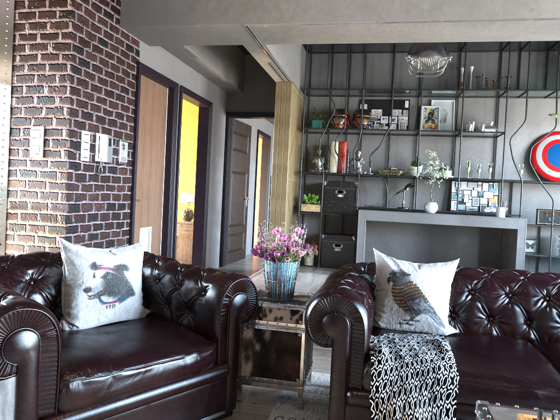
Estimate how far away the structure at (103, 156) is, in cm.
448.0
